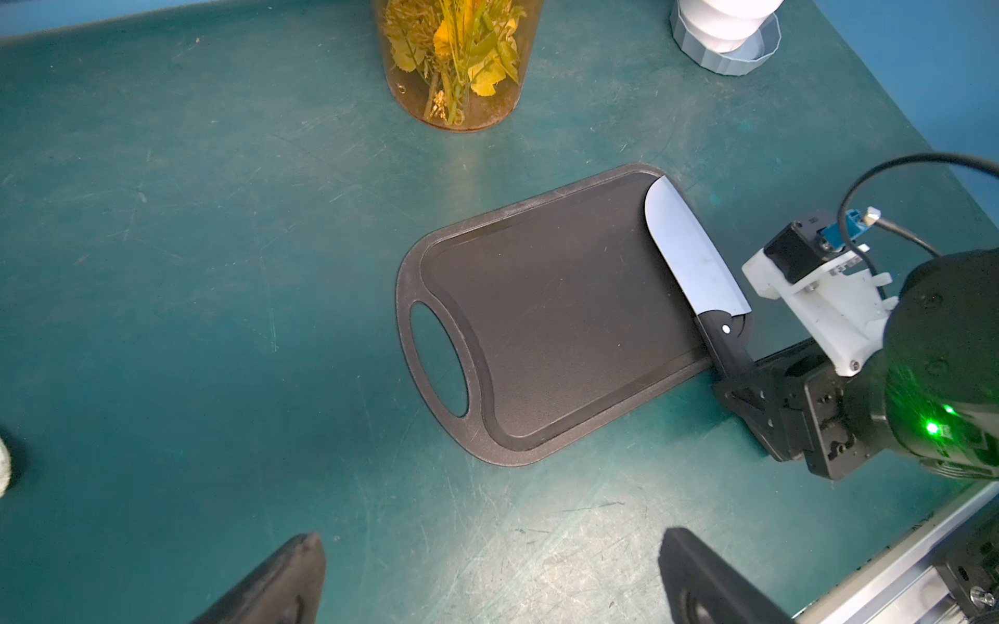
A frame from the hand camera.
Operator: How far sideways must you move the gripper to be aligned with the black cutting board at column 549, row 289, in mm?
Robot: Right 49 mm
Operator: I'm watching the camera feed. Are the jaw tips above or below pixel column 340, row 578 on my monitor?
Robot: Above
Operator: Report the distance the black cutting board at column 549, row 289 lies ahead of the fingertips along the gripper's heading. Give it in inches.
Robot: 9.0 in
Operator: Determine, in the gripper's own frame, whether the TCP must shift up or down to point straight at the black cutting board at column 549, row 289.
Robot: Down
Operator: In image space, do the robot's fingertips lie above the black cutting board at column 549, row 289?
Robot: No
